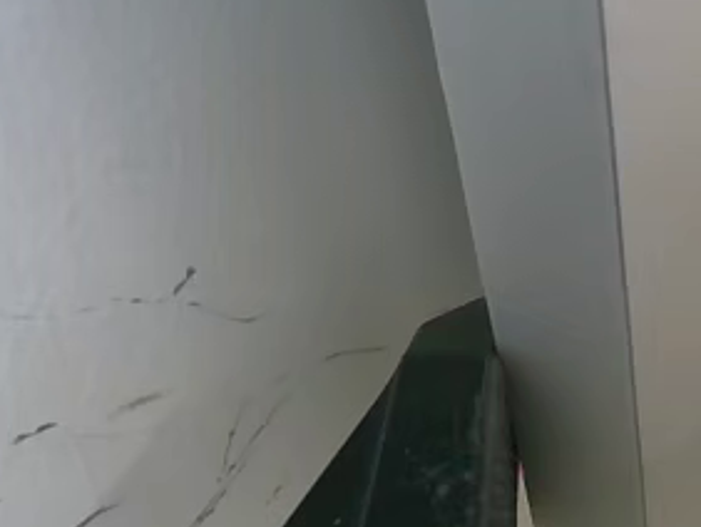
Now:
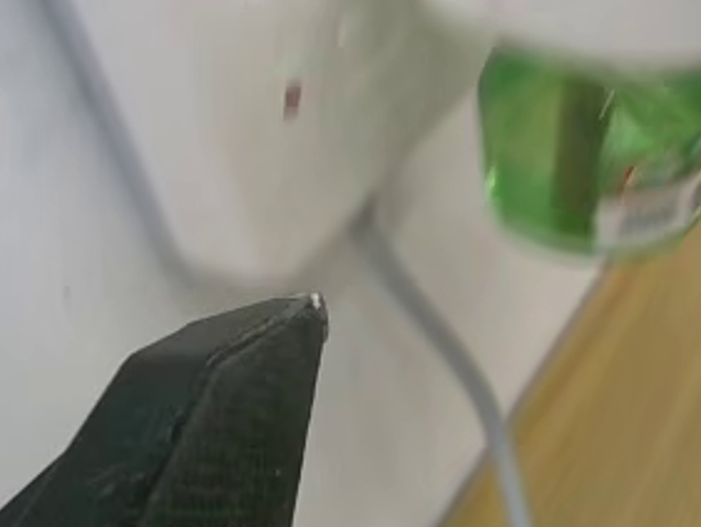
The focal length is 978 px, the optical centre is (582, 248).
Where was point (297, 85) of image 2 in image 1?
out of view
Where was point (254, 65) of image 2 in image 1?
out of view
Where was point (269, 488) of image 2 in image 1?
on the gripper
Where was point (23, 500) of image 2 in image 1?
on the gripper
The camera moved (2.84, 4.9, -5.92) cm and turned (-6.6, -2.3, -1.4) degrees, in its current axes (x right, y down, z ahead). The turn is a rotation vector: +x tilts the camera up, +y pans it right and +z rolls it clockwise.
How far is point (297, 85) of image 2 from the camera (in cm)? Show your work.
Match in image 1: out of view, so can't triangulate
Depth by eye: about 16.5 cm
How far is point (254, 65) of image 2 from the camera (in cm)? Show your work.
Match in image 1: out of view, so can't triangulate
Depth by eye: about 15.6 cm
